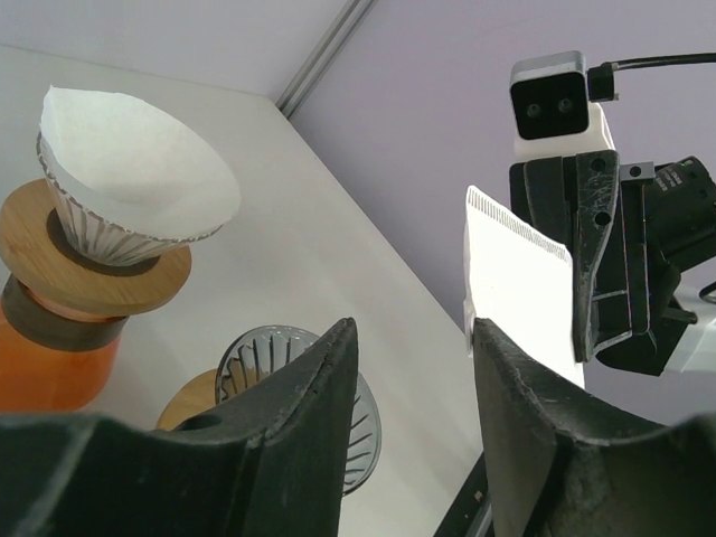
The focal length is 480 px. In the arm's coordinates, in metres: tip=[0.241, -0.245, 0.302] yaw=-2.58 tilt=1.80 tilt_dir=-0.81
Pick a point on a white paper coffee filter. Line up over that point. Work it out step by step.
White paper coffee filter: at (139, 170)
Where the gripper would land: below the image
Offset right in the image: about -0.118 m
Offset up in the image: about 0.150 m
Image right, in the arm's axes = (cos(yaw), sin(yaw)) = (cos(-2.58), sin(-2.58)) = (-0.846, -0.533)
Image up, in the arm's axes = (-sin(yaw), cos(yaw)) = (0.533, -0.846)
Move = offset right * image right + offset up * image up = -0.118 * (-0.846, -0.533) + 0.150 * (0.533, -0.846) = (0.180, -0.064) m
Goal = tip + move = (0.241, -0.245) + (0.180, -0.064) = (0.421, -0.309) m
Distance to move = sqrt(0.180^2 + (-0.064)^2) = 0.191 m
Lined up before the move (within 0.02 m)? 0.191 >= 0.02, so no
